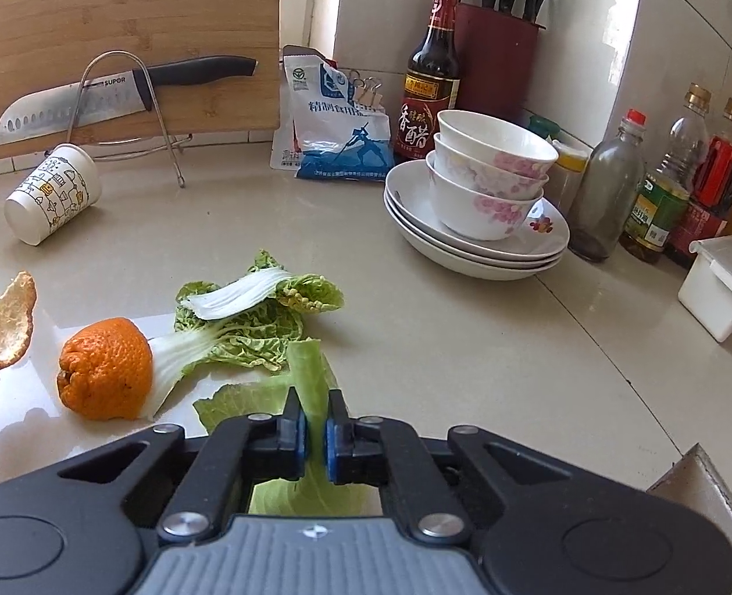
Prompt: At what distance from the camera does the point at <160, 81> appear (millimeters)?
Response: ~366 millimetres.

Prompt: I'm trying to tell which is farther from the camera, the point at <259, 111> or the point at <174, 241>.
Response: The point at <259, 111>.

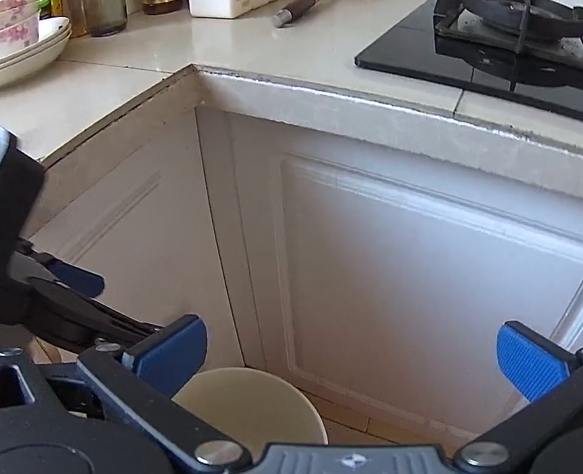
Prompt: At what distance from the camera does the point at <200, 181> appear (millimeters)?
Response: ~673 millimetres.

Prompt: I'm trying to tell which is farther from the camera, the point at <153, 251> or the point at <251, 340>.
Response: The point at <251, 340>.

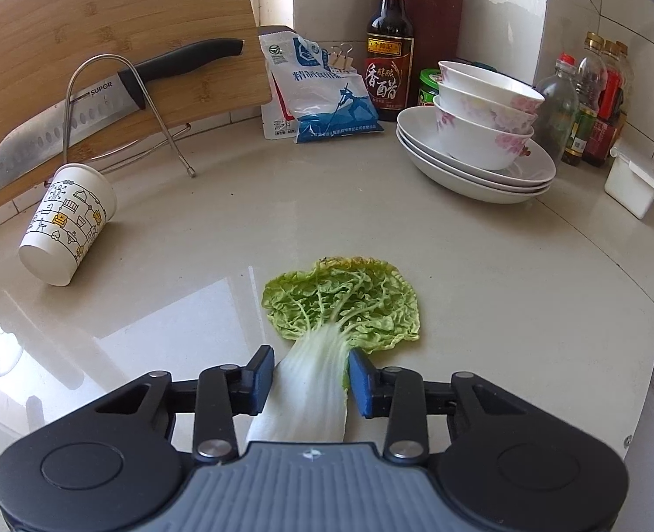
Prompt: At what distance from the camera does the point at <125, 314> appear (millimeters)?
Response: ~186 millimetres.

Prompt: I'm trying to tell which is farther from the camera, the point at <82, 352> or the point at <469, 215>.
Response: The point at <469, 215>.

